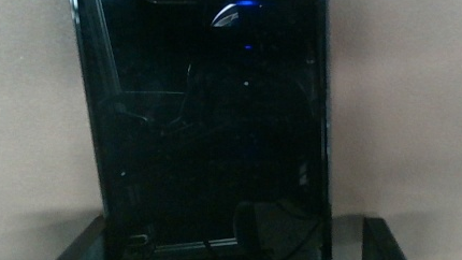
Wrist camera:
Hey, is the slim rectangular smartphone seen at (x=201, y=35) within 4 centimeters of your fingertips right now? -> nope
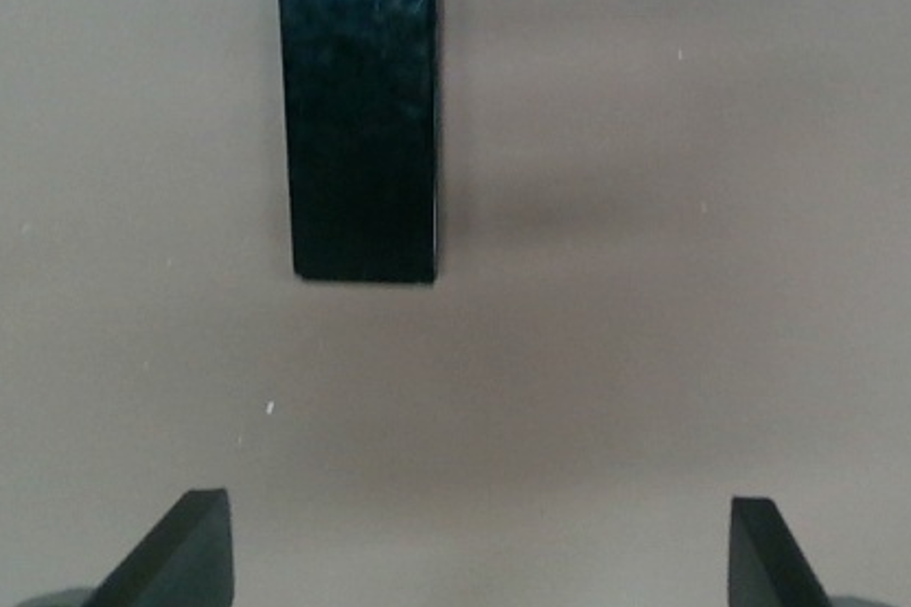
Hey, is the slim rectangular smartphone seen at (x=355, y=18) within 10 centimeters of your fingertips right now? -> nope
